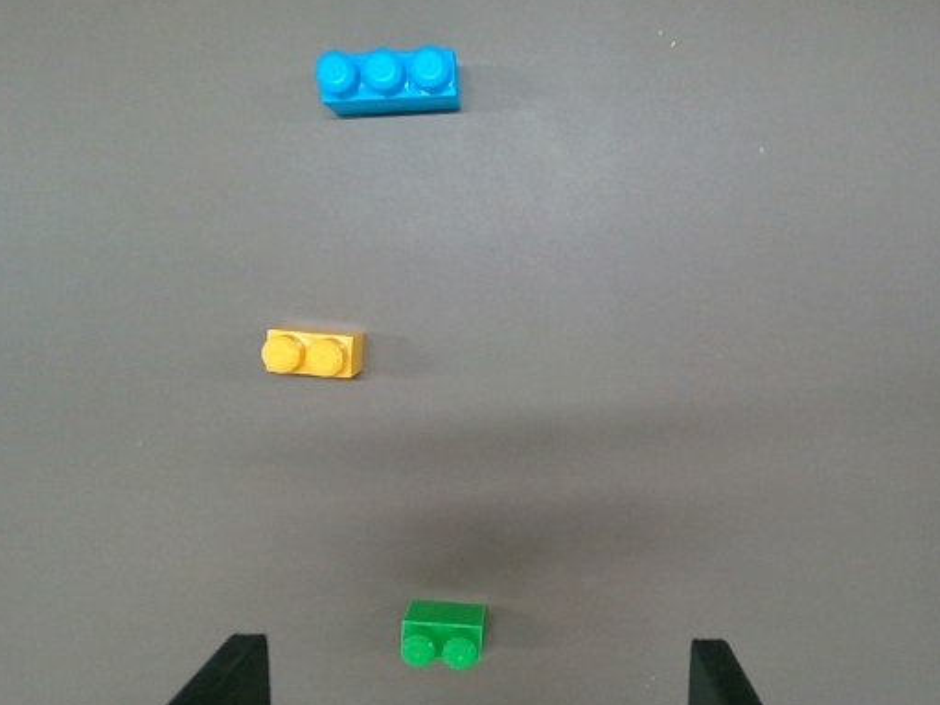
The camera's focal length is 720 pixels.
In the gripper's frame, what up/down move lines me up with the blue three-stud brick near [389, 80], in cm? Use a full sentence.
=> For the arm to point straight at the blue three-stud brick near [389, 80], its up/down shift in the gripper's own frame is 23.9 centimeters up.
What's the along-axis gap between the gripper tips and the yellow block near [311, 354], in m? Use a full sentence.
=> Counting only the direction the gripper points, the yellow block near [311, 354] is ahead of the jaw tips by 0.353 meters.
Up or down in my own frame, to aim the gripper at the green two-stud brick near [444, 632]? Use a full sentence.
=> To aim directly at the green two-stud brick near [444, 632], the end effector must shift, in its own frame, down.
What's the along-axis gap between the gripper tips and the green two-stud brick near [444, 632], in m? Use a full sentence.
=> Counting only the direction the gripper points, the green two-stud brick near [444, 632] is ahead of the jaw tips by 0.381 meters.
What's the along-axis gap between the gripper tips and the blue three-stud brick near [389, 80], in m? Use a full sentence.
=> Counting only the direction the gripper points, the blue three-stud brick near [389, 80] is ahead of the jaw tips by 0.339 meters.
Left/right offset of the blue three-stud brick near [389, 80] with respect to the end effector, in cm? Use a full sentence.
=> The horizontal offset in the image from the tool tip to the blue three-stud brick near [389, 80] is 8.4 centimeters to the left.
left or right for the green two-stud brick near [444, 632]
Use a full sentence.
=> Relative to the end effector, the green two-stud brick near [444, 632] falls on the left.
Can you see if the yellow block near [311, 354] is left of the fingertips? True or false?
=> True.
